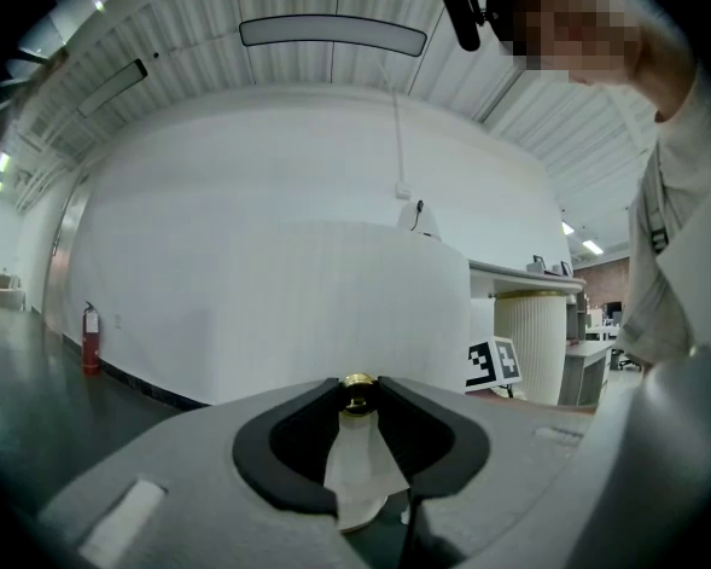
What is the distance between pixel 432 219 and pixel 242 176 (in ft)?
3.549

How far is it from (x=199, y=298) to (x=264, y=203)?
603 mm

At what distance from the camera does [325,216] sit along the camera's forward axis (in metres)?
0.918

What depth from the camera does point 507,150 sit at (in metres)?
1.322

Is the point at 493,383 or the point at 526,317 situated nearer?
the point at 493,383

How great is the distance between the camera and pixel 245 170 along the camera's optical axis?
0.912 metres

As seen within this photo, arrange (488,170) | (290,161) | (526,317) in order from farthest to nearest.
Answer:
(488,170) → (290,161) → (526,317)

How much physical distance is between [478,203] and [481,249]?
364 millimetres

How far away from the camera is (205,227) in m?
0.828

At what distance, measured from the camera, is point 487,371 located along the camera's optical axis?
18.3 centimetres

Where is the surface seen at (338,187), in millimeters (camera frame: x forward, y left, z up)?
(957, 97, 543)

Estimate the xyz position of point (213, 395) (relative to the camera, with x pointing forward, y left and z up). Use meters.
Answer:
(0.694, 0.720, -0.550)

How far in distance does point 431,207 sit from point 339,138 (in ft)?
2.479

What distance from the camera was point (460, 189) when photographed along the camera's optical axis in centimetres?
108.0

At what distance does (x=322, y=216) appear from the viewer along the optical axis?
0.916 m

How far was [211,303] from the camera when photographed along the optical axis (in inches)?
30.44

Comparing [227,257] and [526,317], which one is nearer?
[526,317]

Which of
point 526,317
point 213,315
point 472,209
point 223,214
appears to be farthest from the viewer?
point 472,209

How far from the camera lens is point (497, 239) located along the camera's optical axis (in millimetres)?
1053

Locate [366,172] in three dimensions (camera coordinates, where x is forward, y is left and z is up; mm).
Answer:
(999, -62, 676)

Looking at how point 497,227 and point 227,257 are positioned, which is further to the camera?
point 497,227

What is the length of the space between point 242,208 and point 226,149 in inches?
22.19

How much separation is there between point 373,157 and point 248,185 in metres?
0.777
